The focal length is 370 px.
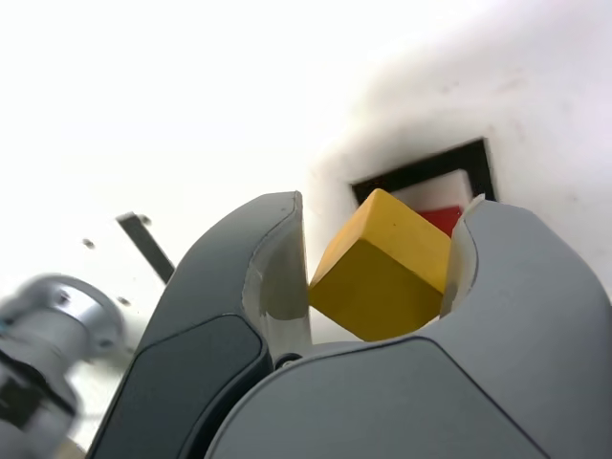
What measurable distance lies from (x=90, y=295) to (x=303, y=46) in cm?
29.0

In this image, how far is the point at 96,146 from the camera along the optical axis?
0.921 ft

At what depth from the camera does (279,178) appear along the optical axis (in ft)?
0.917

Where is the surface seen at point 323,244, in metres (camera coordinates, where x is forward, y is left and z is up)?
(0.304, -0.017, -0.012)

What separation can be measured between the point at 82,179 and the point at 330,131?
200 mm

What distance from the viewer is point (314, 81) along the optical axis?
244mm

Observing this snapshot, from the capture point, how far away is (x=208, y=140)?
27.0cm

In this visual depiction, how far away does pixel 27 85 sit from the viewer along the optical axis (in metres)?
0.262

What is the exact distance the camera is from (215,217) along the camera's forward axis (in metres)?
0.302

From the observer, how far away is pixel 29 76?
259 mm

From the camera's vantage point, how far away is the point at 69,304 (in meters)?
0.342

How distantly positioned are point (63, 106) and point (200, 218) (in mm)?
125

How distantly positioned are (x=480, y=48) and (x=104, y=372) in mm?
469

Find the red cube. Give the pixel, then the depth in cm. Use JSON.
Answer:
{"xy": [442, 218], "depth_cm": 27.5}

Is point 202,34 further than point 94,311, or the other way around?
point 94,311

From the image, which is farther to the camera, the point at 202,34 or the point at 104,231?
the point at 104,231

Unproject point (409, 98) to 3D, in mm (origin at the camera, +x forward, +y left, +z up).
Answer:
(243, -70, 86)

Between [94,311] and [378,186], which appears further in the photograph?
[94,311]
